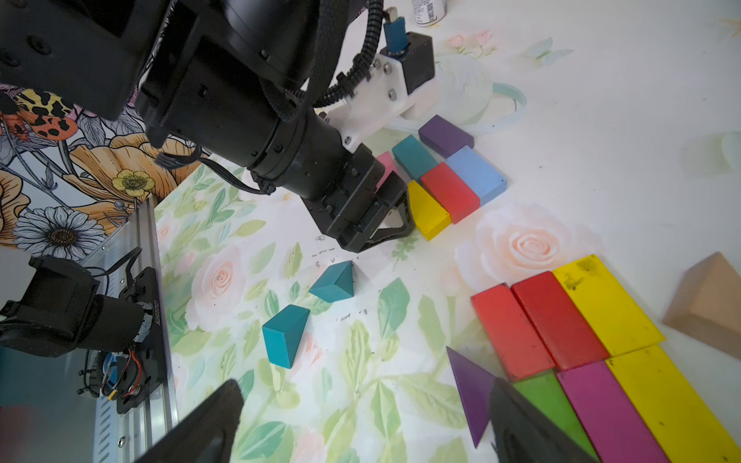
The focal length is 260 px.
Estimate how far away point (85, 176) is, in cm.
47.8
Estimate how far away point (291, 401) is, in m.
0.245
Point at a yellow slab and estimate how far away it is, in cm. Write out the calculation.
Pixel: (626, 332)
Edges: (586, 321), (626, 292)
Size in the image = √((626 − 586)² + (321 − 292)²) = 49 px
Actual size ≈ 3.1 cm
Depth = focal length × actual size / size in the image = 260 × 3.1 / 49 = 16.4 cm
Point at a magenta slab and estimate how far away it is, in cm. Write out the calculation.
Pixel: (618, 433)
Edges: (587, 434), (632, 405)
Size in the image = √((632 − 587)² + (434 − 405)²) = 54 px
Actual size ≈ 3.0 cm
Depth = focal length × actual size / size in the image = 260 × 3.0 / 54 = 14.4 cm
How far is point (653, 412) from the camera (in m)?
0.145
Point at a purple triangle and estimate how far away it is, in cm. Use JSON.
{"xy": [474, 380], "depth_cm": 17.2}
